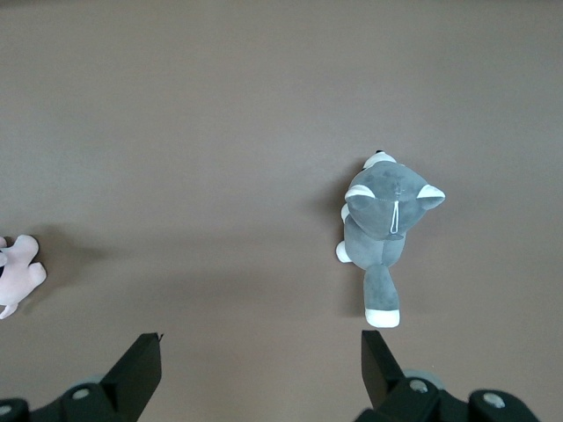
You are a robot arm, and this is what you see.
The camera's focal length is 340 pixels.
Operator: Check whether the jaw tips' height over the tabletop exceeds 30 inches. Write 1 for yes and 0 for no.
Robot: 0
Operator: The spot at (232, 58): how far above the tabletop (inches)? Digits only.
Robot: 0.0
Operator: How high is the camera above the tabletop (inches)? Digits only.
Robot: 24.4
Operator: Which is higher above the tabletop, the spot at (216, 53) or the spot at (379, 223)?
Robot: spot at (379, 223)
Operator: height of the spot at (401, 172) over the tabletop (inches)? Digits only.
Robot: 5.3
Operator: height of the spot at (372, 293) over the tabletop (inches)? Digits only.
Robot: 4.1
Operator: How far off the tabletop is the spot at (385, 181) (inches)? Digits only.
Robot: 5.7
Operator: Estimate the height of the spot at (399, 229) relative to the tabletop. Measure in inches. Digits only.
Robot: 5.2
